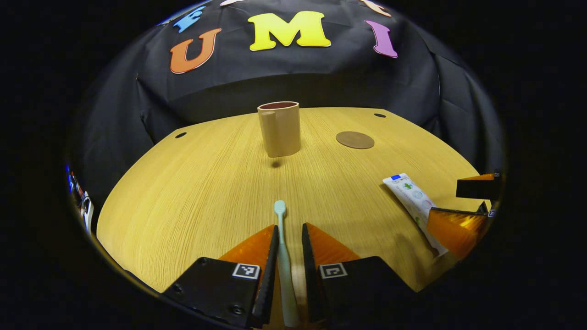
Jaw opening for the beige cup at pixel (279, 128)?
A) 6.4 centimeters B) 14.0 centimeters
A

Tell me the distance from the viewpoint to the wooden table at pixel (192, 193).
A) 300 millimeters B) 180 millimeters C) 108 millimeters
B

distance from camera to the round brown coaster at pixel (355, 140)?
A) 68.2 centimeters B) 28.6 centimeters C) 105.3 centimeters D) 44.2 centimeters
B

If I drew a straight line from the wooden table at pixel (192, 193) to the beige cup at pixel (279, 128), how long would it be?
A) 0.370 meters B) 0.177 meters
B

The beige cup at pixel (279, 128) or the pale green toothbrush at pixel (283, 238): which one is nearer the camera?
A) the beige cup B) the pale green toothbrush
B

